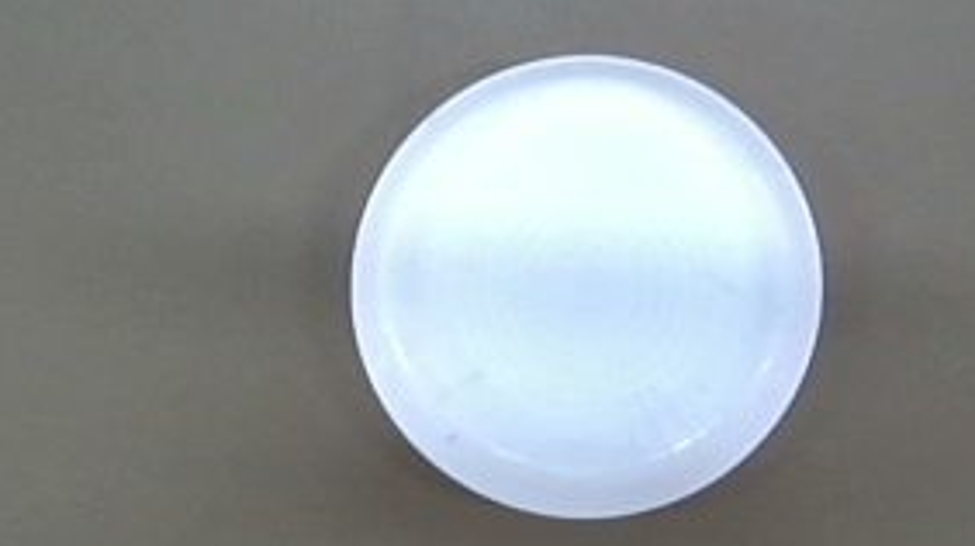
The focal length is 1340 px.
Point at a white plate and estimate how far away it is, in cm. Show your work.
Pixel: (586, 264)
Endpoints: (354, 286), (821, 286)
Span in the image = 821 − 354 = 467 px
Real span ≈ 18.3 cm
Distance from the camera = focal length × real span / span in the image = 1340 × 18.3 / 467 = 52.5 cm
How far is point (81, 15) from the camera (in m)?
0.516
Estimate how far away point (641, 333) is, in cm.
53.8
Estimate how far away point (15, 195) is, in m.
0.528
